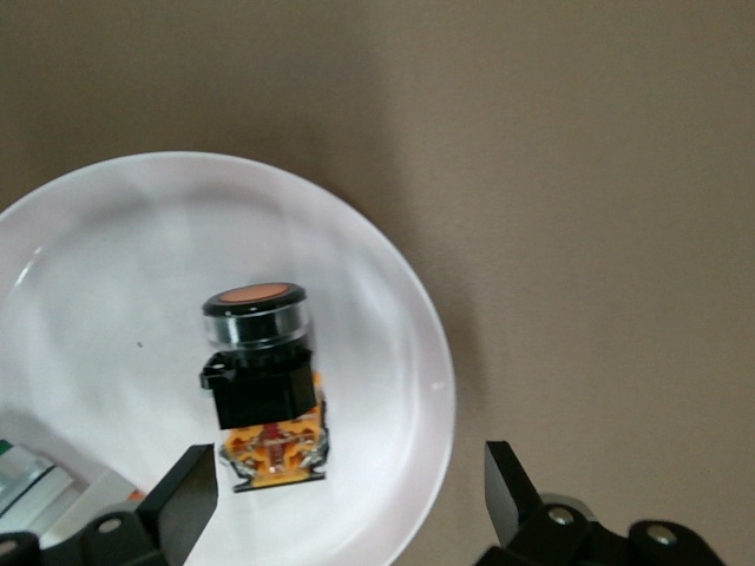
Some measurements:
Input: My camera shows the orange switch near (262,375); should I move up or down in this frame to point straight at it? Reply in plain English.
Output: Up in the wrist-cam view.
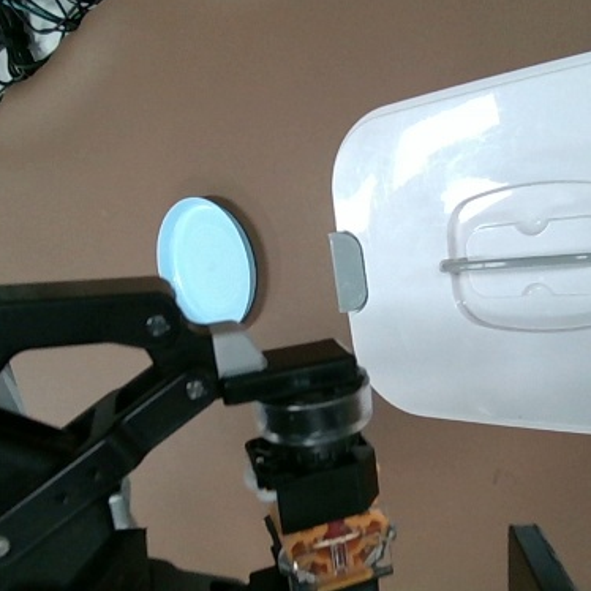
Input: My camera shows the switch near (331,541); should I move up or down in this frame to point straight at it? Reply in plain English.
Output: Down in the wrist-cam view.
